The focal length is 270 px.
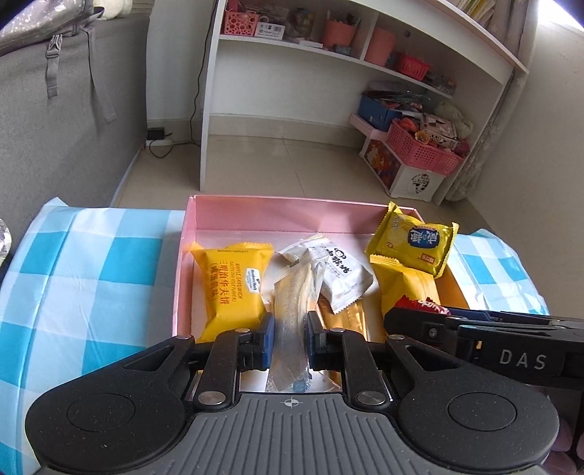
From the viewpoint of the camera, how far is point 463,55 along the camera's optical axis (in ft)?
1.814

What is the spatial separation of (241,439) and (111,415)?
0.109 ft

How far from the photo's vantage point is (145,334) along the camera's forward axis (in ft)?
0.608

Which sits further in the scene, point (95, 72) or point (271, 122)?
point (271, 122)

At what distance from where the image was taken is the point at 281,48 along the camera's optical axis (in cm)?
82.3

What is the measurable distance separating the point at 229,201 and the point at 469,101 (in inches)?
43.82

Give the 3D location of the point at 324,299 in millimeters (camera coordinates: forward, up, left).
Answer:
(234, -40, -28)

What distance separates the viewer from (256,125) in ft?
3.517

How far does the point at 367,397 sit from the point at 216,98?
1.143m

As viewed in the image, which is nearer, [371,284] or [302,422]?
[302,422]

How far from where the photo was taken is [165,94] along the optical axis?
2.690ft

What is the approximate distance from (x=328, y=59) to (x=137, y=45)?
0.719m

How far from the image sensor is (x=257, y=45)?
2.607ft

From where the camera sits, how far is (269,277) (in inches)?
9.76

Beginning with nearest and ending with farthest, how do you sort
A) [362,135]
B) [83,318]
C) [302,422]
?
1. [302,422]
2. [83,318]
3. [362,135]

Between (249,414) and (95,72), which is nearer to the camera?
(249,414)

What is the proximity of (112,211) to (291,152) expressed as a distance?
3.016 feet

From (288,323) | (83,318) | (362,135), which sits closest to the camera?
(288,323)

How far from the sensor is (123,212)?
0.260 m

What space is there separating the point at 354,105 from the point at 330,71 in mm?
209

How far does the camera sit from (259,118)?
1047mm

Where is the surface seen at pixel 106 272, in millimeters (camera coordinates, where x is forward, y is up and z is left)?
(208, -18, 170)

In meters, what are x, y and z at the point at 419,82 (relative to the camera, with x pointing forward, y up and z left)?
(0.831, 0.665, -0.495)
